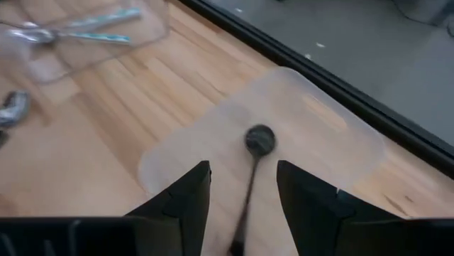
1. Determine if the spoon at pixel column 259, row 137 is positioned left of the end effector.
no
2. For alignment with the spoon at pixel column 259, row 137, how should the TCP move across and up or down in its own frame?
32 mm right and 56 mm down
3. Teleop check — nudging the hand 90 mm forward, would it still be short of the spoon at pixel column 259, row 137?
yes
